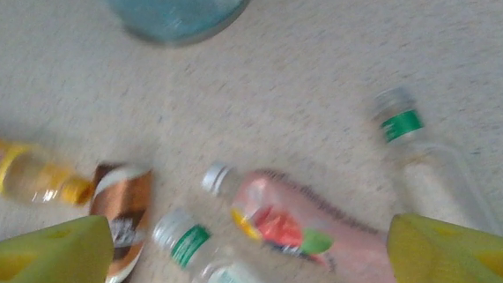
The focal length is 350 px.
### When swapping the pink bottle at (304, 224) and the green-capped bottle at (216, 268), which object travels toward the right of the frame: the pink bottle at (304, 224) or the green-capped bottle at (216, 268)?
the green-capped bottle

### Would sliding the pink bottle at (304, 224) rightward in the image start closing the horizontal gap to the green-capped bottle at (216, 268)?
no

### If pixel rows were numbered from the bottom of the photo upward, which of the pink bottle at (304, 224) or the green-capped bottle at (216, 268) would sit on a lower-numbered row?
the green-capped bottle

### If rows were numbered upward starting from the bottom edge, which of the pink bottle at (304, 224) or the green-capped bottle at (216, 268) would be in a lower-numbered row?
the green-capped bottle

